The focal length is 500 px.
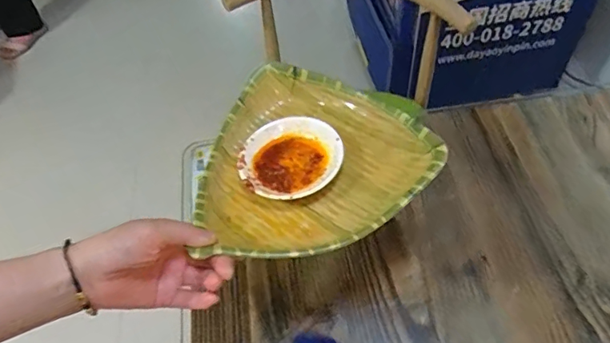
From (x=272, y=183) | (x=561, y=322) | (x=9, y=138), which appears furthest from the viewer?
(x=9, y=138)

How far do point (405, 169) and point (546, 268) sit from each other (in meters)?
0.24

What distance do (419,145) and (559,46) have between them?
1.17 metres

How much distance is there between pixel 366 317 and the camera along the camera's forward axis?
1.816 ft

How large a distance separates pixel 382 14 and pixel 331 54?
30.5 centimetres

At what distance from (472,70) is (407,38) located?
0.735 feet

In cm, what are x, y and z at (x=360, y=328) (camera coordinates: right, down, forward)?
(6.1, 17.1, 54.9)

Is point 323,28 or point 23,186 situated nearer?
point 323,28

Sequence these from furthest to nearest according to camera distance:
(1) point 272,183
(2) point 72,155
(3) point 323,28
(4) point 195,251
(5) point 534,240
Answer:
(2) point 72,155 > (3) point 323,28 > (5) point 534,240 > (1) point 272,183 > (4) point 195,251

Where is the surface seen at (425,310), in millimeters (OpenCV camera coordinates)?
(133, 154, 555)

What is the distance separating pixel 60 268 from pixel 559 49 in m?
1.45

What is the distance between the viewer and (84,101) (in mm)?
1963

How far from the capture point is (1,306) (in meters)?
0.35

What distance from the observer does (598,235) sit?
591 mm

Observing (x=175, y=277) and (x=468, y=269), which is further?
(x=468, y=269)

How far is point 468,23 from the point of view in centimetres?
130.5

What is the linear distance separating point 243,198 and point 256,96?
121 millimetres

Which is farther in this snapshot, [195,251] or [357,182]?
[357,182]

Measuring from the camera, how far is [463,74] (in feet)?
4.73

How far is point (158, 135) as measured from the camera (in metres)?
2.09

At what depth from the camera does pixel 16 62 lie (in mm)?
1844

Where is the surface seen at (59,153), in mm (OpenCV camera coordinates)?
(-996, -73, 2040)

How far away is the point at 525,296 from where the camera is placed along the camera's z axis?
1.811ft
